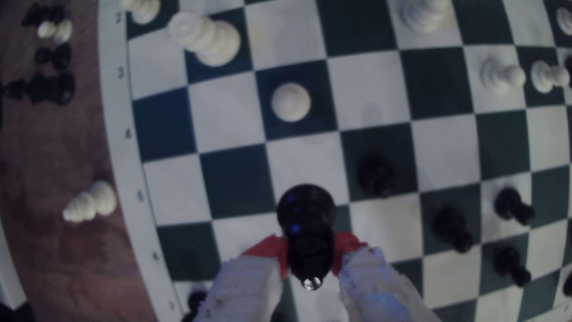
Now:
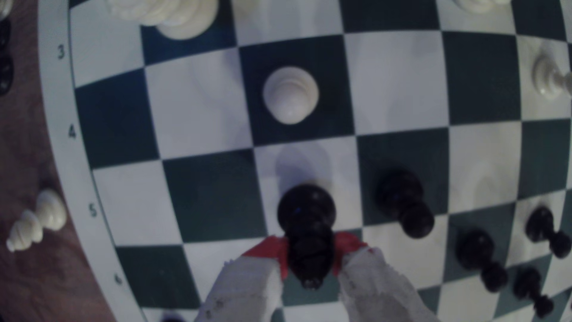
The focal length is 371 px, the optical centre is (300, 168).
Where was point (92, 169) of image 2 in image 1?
[143, 162]
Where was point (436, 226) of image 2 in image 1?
[410, 202]
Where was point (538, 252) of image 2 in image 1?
[512, 229]
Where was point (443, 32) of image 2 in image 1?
[401, 51]
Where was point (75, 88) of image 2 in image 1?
[133, 101]
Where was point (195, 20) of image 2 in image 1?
[224, 51]
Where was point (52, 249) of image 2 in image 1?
[98, 234]
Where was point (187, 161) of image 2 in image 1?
[218, 154]
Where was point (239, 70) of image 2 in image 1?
[255, 87]
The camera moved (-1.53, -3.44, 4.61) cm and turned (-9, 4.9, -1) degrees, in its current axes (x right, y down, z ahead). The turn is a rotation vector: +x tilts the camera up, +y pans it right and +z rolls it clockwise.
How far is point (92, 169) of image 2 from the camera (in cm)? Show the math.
In image 1: (143, 162)
Lens distortion: too large to triangulate
Estimated depth: about 13.3 cm
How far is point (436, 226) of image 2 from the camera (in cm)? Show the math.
In image 1: (410, 202)
Lens distortion: too large to triangulate
Estimated depth: about 14.2 cm
